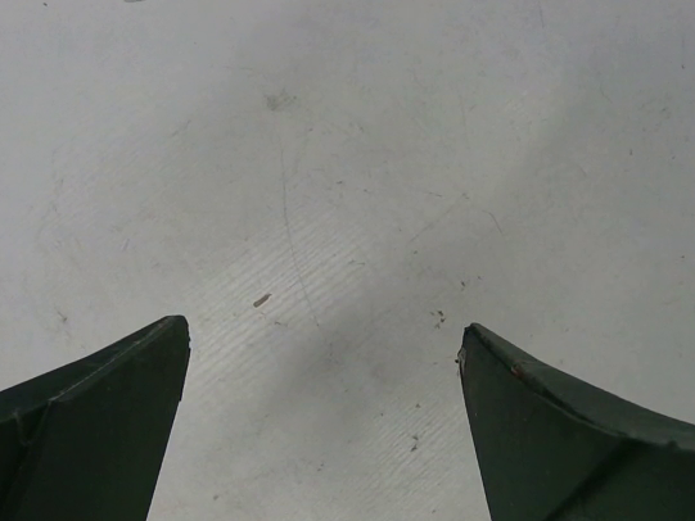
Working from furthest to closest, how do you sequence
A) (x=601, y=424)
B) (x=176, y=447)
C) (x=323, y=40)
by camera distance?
1. (x=323, y=40)
2. (x=176, y=447)
3. (x=601, y=424)

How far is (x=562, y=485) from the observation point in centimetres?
7.9

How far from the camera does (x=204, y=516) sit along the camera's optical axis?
301 mm

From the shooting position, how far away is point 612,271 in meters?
0.327

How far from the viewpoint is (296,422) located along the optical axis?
30.9 centimetres

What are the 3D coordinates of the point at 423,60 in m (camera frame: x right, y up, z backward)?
(0.050, 0.132, -0.337)

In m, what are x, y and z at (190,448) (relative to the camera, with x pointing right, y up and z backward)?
(-0.097, -0.116, -0.305)

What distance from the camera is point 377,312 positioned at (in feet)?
1.044

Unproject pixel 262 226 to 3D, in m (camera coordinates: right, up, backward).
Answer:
(-0.054, 0.021, -0.321)

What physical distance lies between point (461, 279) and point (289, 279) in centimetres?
10.9

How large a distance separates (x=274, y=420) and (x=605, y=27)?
339 millimetres

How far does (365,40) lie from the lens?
0.336 metres

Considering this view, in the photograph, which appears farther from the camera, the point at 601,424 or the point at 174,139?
the point at 174,139

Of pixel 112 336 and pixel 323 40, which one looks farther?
pixel 323 40

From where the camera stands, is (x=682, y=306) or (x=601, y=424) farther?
(x=682, y=306)

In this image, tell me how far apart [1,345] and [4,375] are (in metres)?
0.018

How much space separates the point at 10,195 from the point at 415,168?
0.259 metres

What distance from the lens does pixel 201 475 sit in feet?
0.997

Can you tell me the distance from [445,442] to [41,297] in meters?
0.269

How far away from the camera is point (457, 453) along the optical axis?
0.311 metres

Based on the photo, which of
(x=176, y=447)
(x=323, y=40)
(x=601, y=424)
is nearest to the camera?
(x=601, y=424)

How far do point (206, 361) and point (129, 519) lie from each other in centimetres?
20.6

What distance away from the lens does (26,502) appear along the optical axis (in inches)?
2.87
